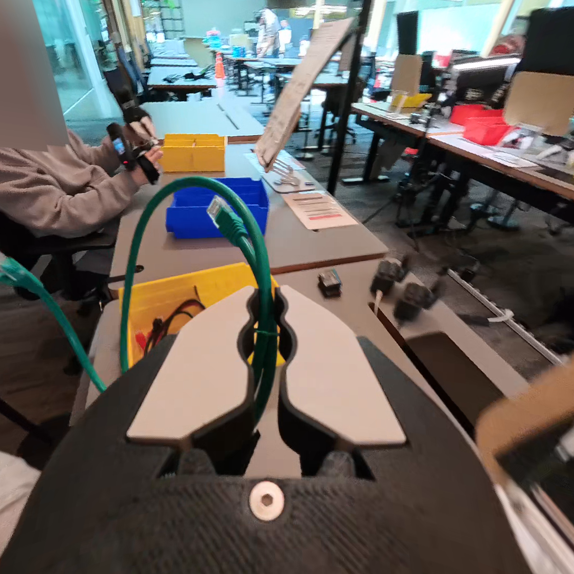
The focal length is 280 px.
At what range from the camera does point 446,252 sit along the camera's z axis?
227.4 cm

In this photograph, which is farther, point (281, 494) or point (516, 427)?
point (516, 427)

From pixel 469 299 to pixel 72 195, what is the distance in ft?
6.94

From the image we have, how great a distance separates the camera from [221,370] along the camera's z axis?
0.261ft

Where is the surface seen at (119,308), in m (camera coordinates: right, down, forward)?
(-0.371, 0.050, 0.601)

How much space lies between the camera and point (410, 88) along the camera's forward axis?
227.6 cm

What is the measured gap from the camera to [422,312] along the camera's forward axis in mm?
665

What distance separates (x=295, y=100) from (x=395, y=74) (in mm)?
1844

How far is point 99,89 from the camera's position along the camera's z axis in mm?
4688

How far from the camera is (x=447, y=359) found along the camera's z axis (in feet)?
1.85

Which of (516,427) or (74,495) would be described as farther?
(516,427)

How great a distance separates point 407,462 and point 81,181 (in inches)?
45.13

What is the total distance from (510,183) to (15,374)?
2665 mm

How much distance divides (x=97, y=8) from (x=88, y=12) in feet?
0.48

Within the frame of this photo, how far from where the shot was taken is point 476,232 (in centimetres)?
254.3

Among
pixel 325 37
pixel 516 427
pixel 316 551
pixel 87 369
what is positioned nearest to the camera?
pixel 316 551

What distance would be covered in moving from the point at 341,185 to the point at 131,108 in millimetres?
2630

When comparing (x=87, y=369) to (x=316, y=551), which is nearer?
(x=316, y=551)

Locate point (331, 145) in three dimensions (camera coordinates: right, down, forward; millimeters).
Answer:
(623, -2032, 4335)

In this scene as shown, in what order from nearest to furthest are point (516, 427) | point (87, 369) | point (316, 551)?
1. point (316, 551)
2. point (516, 427)
3. point (87, 369)

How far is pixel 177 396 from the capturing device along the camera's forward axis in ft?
0.23

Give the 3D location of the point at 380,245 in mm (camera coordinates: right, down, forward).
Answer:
(271, -116, 868)

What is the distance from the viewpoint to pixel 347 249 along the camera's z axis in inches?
33.13
